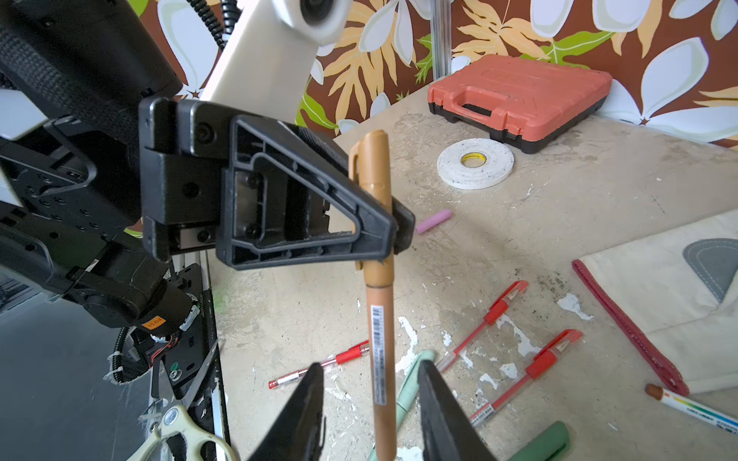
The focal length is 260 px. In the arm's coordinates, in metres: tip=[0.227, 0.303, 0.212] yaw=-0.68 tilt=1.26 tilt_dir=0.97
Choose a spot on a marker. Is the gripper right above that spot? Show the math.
Marker: pixel (670, 399)
Where the gripper would land: (375, 391)
Offset right in the image: about 0.202 m
Offset up in the image: about 0.023 m (measured parallel to the ground, though from here the point appears below the landing spot)
Image right, in the arm's axes = (cos(yaw), sin(yaw)) = (cos(-0.68), sin(-0.68)) = (0.778, -0.629)
Image up, in the arm's axes = (-sin(yaw), cos(yaw)) = (0.629, 0.778)
Move = offset right * image right + offset up * image up = 0.202 * (0.778, -0.629) + 0.023 * (0.629, 0.778) = (0.172, -0.109) m
Goal = tip + move = (0.227, 0.303) + (0.172, -0.109) = (0.399, 0.194) m
Length of the move = sqrt(0.172^2 + (-0.109)^2) = 0.204 m
Lined up (within 0.02 m)? 0.204 >= 0.02, so no
